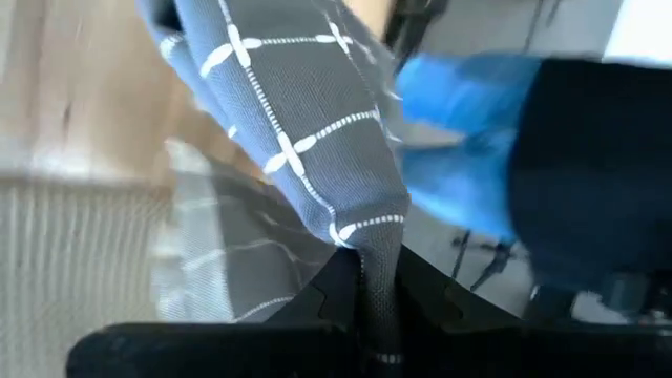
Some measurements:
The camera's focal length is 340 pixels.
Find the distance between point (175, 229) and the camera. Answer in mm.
~266 mm.
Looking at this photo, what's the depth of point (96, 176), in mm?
~230 mm.
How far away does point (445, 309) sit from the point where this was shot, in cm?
~6.1 cm.
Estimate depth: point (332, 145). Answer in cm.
~10.3 cm.
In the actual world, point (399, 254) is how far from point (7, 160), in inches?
~9.6 in.
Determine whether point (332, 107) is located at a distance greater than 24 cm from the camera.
No.
